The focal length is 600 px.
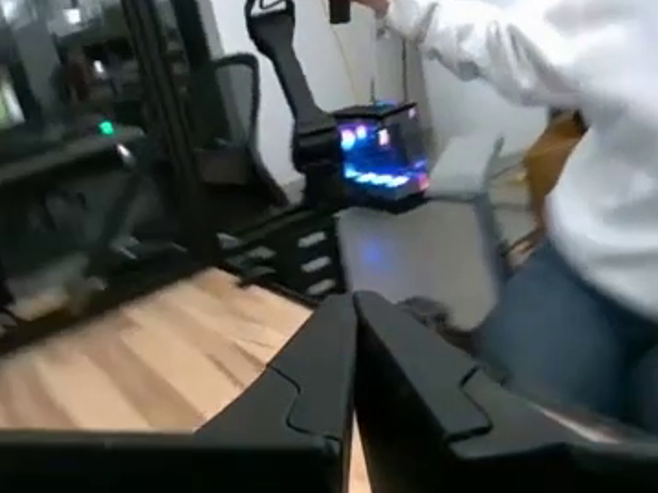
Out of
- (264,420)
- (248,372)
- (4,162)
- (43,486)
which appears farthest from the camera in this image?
(4,162)

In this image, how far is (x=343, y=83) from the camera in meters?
3.26

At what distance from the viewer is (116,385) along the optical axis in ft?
2.02

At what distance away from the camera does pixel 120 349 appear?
69.4 centimetres

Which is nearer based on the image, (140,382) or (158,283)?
(140,382)

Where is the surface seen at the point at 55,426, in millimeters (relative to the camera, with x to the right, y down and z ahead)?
(-268, 176, 569)

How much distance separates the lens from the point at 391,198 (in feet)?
10.09

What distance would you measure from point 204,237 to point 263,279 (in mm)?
121

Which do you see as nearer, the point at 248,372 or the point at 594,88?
the point at 248,372

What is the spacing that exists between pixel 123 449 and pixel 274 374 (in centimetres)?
3.7

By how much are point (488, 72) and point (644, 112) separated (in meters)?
0.21

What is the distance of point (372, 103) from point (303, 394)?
339.3 centimetres

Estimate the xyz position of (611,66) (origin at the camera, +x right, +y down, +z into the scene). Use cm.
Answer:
(33.5, -21.5, 72.0)

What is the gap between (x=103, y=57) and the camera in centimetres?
326.5

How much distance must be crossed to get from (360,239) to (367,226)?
156 mm

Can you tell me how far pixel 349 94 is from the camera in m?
3.29

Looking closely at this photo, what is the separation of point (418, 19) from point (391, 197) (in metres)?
2.27

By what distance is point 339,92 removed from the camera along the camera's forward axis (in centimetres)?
326.5

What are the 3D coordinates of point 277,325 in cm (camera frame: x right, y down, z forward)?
(-6.0, 8.9, 67.8)

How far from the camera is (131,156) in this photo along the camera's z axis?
1.12 metres

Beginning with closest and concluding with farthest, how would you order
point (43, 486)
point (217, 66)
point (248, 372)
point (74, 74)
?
point (43, 486) → point (248, 372) → point (217, 66) → point (74, 74)

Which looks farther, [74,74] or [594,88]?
[74,74]

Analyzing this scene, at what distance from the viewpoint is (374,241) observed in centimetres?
285.9
